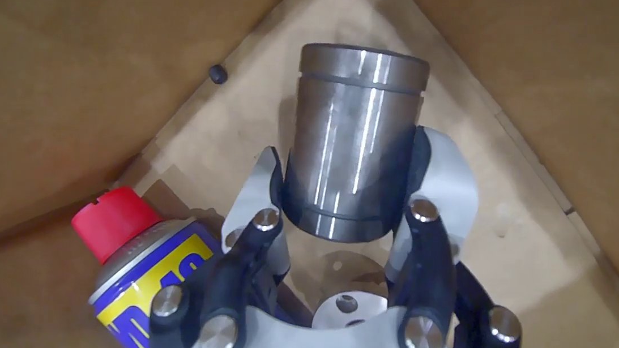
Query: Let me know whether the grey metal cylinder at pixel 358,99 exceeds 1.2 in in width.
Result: Yes
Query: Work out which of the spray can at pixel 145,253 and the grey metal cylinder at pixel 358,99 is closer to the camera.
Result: The grey metal cylinder
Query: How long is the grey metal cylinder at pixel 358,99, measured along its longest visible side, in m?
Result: Approximately 0.067 m
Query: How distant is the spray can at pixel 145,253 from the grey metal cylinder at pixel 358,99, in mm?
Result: Approximately 115 mm
